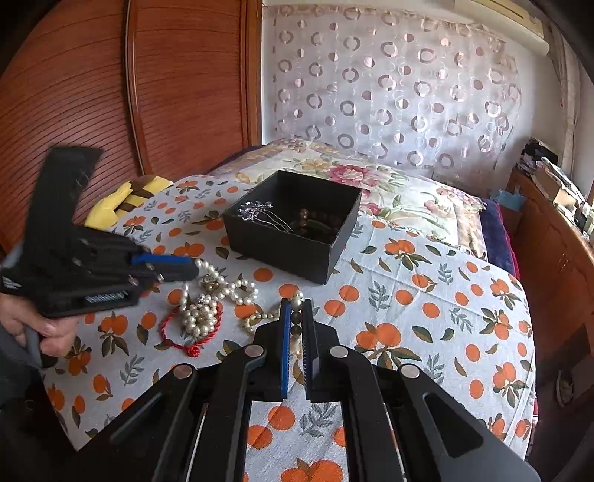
**Question:** Of the yellow plush seen at (x=126, y=200) and the open black box seen at (x=290, y=248), which is a longer way from the camera?
**Answer:** The yellow plush.

**Question:** Distance from camera: which is greater, the sheet seen at (x=427, y=297) or the floral quilt seen at (x=334, y=171)?
**Answer:** The floral quilt.

**Question:** What's the camera depth reading for the spot at pixel (x=236, y=184)? No need to be exact.
**Answer:** Around 409 mm.

**Question:** Find the depth of the spot at pixel (x=445, y=348). No need to be exact.
**Answer:** Around 175 mm.

